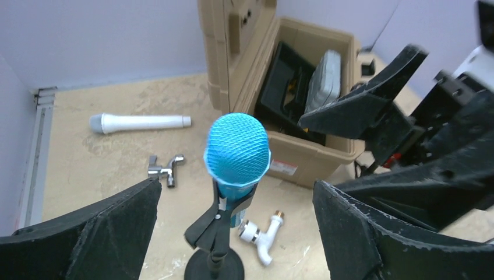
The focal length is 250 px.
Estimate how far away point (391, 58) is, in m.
0.965
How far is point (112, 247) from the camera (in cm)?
9.4
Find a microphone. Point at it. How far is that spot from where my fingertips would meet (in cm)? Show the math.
Where the fingertips would meet: pixel (237, 183), depth ≈ 14.8 cm
Microphone: pixel (107, 123), depth ≈ 58.2 cm
Forward = object depth - fingertip depth = 58.2 - 14.8 = 43.4 cm
Right of the fingertips ≈ -32.8 cm
Down from the fingertips ≈ -6.7 cm
Total distance = √(forward² + right² + down²) = √(43.4² + (-32.8)² + (-6.7)²) = 54.8 cm
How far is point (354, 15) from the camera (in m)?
0.859
